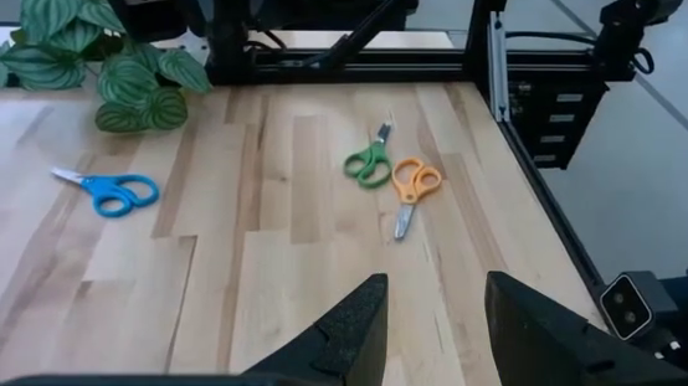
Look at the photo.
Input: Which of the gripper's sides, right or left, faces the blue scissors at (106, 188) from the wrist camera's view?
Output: left
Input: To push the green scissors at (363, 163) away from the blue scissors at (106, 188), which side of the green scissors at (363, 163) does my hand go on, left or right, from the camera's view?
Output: left
